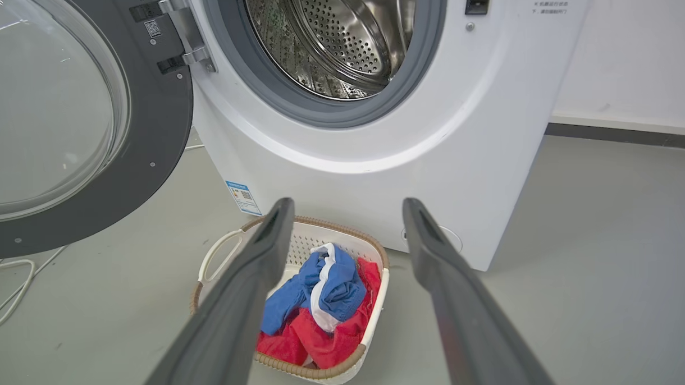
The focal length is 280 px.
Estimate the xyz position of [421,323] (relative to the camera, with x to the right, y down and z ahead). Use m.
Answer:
(0.149, 0.247, 0.518)

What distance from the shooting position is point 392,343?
0.501 meters

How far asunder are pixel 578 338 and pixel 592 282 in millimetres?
132

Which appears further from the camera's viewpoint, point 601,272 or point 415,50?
point 601,272

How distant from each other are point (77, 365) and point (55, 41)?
24.05 inches

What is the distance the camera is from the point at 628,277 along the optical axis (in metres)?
0.523

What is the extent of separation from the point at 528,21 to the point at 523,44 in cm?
2.2

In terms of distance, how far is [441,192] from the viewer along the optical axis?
445 millimetres

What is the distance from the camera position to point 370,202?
1.718 feet

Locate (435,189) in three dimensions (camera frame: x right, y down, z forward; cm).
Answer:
(14.9, -0.4, 44.6)

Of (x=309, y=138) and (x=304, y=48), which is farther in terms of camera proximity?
(x=304, y=48)

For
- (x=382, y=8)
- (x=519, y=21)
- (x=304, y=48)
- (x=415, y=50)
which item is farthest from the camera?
(x=304, y=48)

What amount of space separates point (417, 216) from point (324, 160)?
0.426 metres

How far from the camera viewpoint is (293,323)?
0.414 metres

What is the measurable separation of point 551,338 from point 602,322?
105mm

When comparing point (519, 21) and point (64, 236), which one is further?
point (64, 236)

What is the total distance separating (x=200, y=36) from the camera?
0.440 meters

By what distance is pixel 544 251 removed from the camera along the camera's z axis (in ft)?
1.944

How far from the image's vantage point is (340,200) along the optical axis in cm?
55.5

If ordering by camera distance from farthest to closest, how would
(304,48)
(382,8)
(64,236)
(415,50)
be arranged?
(304,48), (382,8), (64,236), (415,50)

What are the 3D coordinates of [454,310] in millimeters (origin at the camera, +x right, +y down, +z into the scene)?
(28, 30, 69)

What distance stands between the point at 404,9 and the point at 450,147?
44.0 centimetres

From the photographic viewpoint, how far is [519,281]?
55.2 centimetres
